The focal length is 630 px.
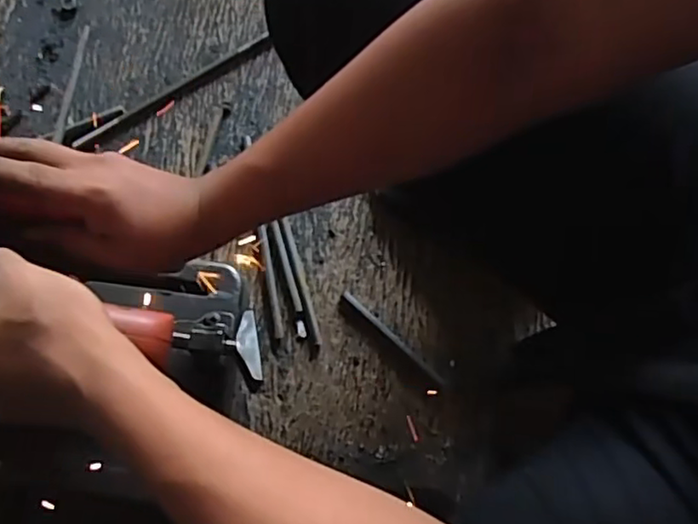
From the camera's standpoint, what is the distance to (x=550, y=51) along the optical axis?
28.7cm

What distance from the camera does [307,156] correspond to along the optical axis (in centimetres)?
35.7

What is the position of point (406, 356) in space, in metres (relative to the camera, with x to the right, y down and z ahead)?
(0.064, 0.109, 0.732)

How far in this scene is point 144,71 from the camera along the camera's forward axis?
78.4cm

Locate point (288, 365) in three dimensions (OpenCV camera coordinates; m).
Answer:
(-0.071, 0.119, 0.716)

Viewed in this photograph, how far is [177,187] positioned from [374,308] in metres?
0.381

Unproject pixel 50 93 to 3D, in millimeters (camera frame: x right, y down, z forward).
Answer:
(-383, -216, 771)

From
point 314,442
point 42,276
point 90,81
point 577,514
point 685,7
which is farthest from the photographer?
point 90,81

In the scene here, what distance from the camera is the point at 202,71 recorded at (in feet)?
2.588

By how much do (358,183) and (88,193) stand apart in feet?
0.527

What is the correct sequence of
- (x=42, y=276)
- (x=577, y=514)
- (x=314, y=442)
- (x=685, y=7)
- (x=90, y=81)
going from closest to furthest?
(x=685, y=7), (x=42, y=276), (x=577, y=514), (x=314, y=442), (x=90, y=81)

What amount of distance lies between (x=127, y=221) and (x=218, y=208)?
5.6 centimetres

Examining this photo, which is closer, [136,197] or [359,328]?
[136,197]

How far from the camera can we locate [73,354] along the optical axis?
27.6cm

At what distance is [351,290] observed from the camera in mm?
743

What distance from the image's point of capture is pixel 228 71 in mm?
789

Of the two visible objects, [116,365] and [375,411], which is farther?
[375,411]

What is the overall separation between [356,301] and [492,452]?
0.736 ft

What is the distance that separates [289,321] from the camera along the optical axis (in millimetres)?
722

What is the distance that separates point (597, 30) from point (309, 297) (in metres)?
0.504

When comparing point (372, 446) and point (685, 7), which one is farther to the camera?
point (372, 446)

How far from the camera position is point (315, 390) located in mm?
714

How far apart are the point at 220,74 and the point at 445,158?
521 mm
